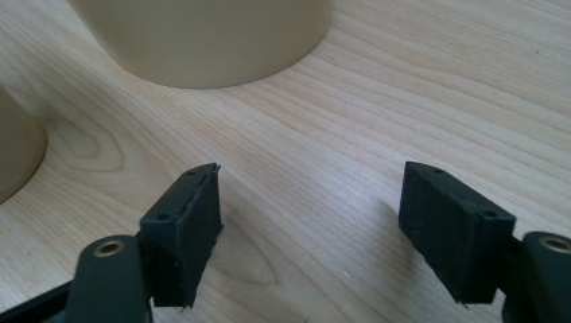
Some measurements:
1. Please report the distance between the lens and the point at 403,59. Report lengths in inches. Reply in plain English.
The point at 403,59 is at a depth of 5.8 inches.
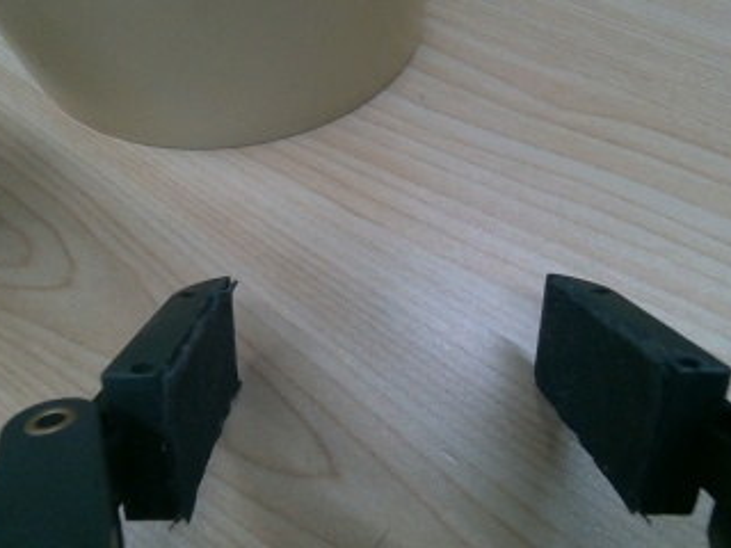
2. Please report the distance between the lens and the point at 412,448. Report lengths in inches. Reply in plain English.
The point at 412,448 is at a depth of 3.9 inches.
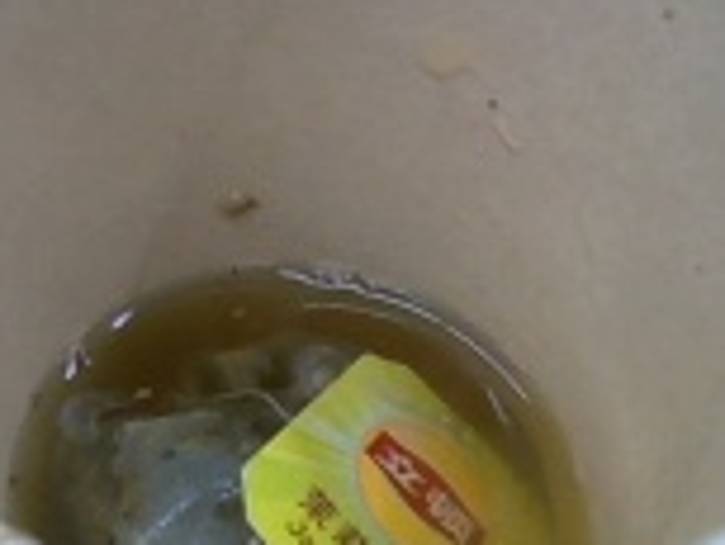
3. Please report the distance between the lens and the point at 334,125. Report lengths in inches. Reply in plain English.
The point at 334,125 is at a depth of 4.8 inches.
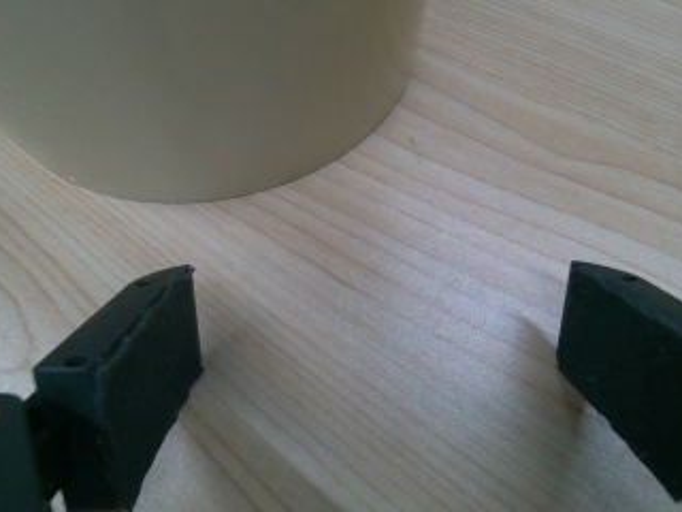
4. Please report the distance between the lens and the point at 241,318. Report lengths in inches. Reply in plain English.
The point at 241,318 is at a depth of 4.2 inches.
